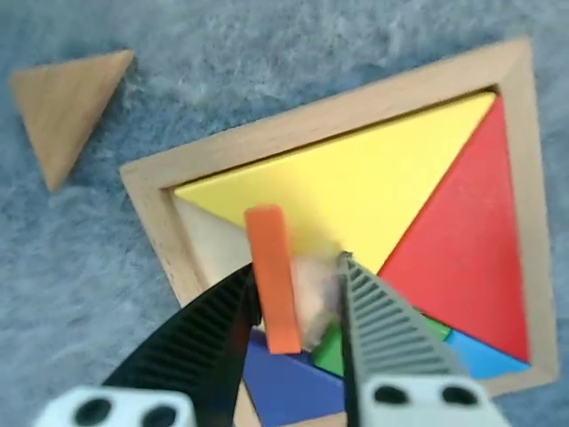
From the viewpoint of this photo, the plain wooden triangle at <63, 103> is twelve centimetres away.
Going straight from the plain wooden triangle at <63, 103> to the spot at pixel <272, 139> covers six centimetres.
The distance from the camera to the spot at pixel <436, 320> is fourteen centimetres.
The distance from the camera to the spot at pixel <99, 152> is thirteen centimetres.
